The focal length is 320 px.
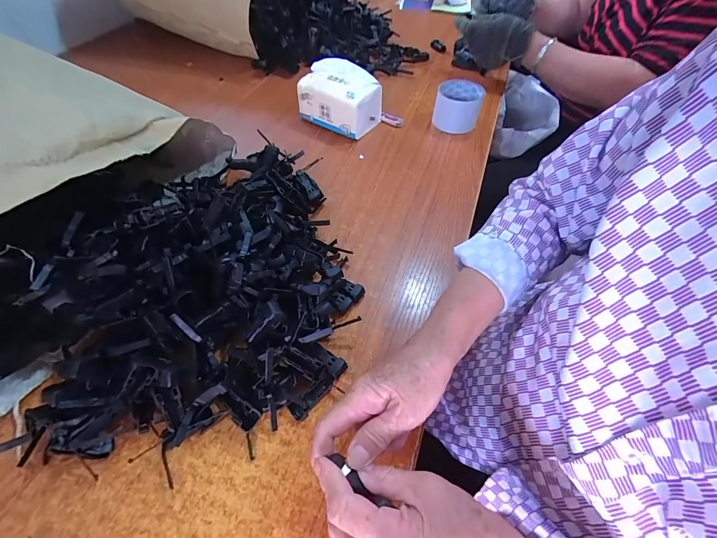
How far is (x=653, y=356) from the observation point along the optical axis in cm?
20.0

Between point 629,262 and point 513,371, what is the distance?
148 mm

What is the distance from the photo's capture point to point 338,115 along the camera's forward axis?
1.877 feet

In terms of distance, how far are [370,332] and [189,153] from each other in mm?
432

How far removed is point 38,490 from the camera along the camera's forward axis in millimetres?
282

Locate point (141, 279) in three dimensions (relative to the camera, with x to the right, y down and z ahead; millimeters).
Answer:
(-233, 11, 348)

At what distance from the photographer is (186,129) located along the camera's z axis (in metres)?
0.511

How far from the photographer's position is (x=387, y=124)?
62.1 cm

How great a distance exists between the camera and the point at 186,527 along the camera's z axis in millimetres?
271

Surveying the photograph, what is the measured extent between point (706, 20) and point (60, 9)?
1.262 meters

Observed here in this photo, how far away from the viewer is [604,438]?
21.5cm

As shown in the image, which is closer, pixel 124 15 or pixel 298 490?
pixel 298 490

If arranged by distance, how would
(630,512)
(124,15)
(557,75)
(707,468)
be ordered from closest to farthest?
(707,468) < (630,512) < (557,75) < (124,15)

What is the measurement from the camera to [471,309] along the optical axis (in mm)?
279

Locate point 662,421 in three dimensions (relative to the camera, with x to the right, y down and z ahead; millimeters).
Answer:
(178, 89, 190)

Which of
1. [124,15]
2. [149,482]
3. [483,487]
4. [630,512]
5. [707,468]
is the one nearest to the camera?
[707,468]

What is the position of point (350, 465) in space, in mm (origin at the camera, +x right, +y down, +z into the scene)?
(-6, 145, 240)

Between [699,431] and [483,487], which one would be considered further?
[483,487]

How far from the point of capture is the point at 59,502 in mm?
277

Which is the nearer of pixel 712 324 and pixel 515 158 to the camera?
pixel 712 324

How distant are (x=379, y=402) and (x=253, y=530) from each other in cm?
15.6

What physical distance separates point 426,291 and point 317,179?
9.89 inches

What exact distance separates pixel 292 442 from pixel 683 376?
0.296 metres
